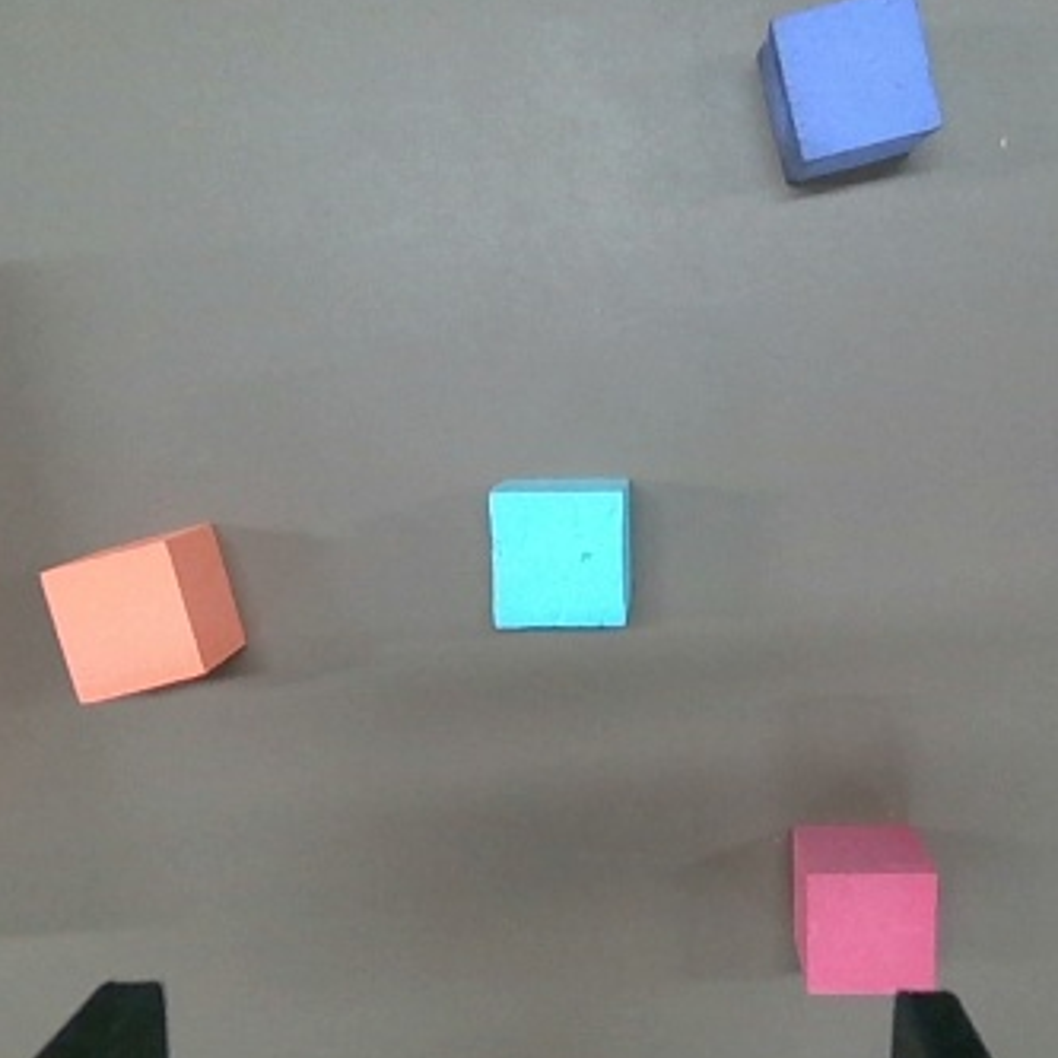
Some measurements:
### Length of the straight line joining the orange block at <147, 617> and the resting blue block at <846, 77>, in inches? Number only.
14.8

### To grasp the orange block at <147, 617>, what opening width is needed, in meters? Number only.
0.076

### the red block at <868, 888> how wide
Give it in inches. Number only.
2.5

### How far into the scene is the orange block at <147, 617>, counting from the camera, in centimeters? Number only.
53.8

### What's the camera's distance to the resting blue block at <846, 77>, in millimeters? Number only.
502

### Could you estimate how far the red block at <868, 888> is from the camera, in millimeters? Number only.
552

